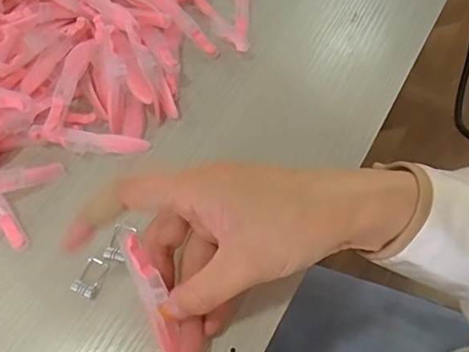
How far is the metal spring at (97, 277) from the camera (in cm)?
29.7
